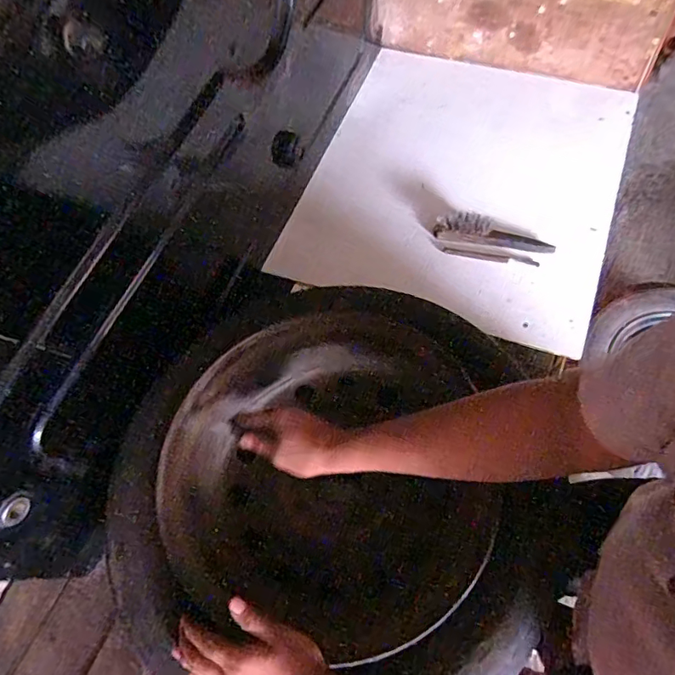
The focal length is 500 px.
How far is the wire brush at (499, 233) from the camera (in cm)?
87.3
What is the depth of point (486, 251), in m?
0.861
